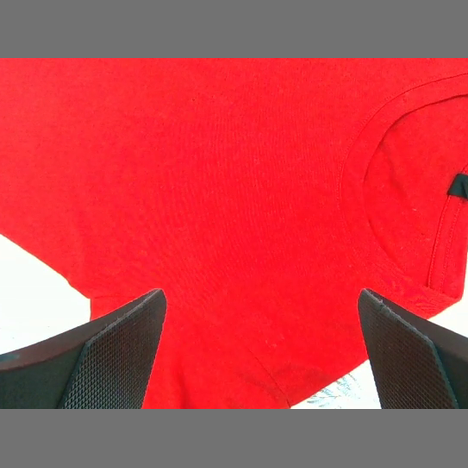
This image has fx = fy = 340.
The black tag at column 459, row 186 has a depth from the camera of 23.5 centimetres.
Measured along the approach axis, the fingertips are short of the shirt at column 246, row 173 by 14.9 centimetres.
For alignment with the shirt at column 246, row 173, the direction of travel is left.
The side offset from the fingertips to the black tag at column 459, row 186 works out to 13.8 centimetres right.
